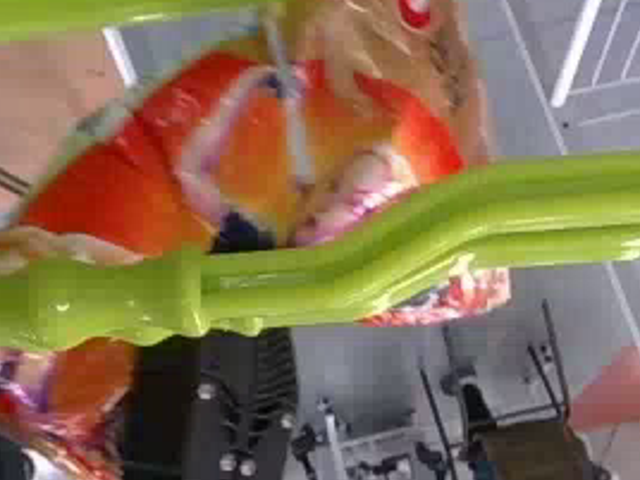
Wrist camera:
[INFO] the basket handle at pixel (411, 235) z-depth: 153 mm
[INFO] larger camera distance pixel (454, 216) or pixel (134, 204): pixel (134, 204)
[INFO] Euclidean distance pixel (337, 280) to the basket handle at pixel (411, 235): 14 mm
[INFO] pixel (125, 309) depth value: 151 mm
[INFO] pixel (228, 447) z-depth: 266 mm
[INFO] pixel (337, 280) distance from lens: 154 mm
